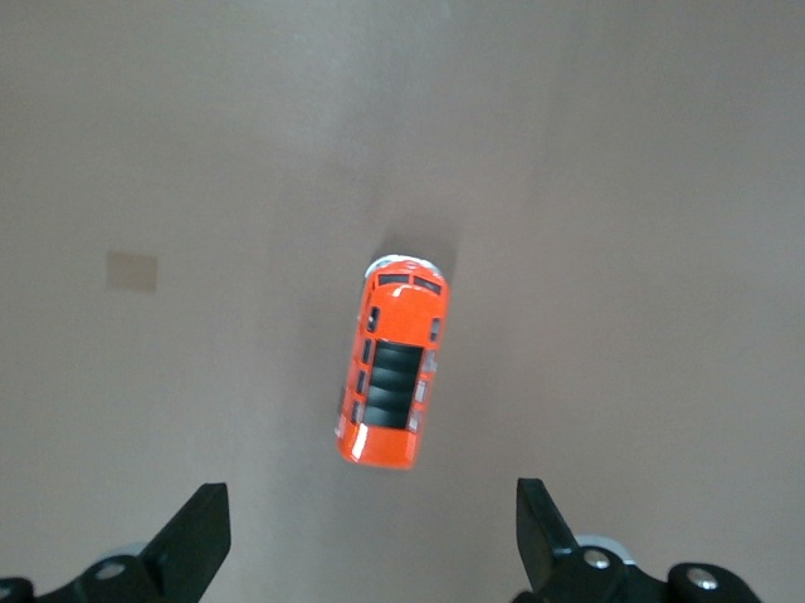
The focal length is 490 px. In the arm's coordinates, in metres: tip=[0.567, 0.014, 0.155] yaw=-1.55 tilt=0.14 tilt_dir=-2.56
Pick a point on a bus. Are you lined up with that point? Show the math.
Bus: pixel (393, 381)
Going straight down, the gripper lands at: (372, 378)
Offset right in the picture: about 0.011 m
Offset up in the picture: about -0.001 m
Picture right, in the arm's axes = (cos(yaw), sin(yaw)) = (cos(-1.55), sin(-1.55)) = (0.021, -1.000)
Picture up, in the arm's axes = (-sin(yaw), cos(yaw)) = (1.000, 0.021)
Move = offset right * picture right + offset up * picture up = 0.011 * (0.021, -1.000) + (-0.001) * (1.000, 0.021) = (-0.001, -0.011) m
New position = tip + move = (0.567, 0.014) + (-0.001, -0.011) = (0.566, 0.003) m
Length of the move = sqrt((-0.001)^2 + (-0.011)^2) = 0.011 m
Lined up (within 0.02 m)? 0.011 < 0.02, so yes
